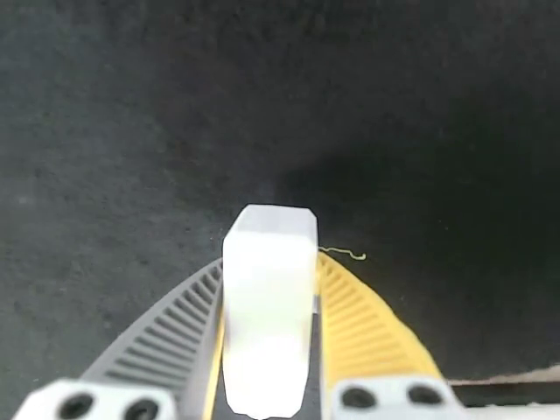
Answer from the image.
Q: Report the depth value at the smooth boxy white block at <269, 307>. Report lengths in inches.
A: 4 inches.
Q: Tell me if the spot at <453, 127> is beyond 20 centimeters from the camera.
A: No.
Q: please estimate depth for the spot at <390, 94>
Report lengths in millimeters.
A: 132 millimeters.
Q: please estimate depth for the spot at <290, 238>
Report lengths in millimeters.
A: 105 millimeters.
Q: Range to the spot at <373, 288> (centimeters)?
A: 15 centimeters.
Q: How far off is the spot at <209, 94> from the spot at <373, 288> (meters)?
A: 0.09 meters.
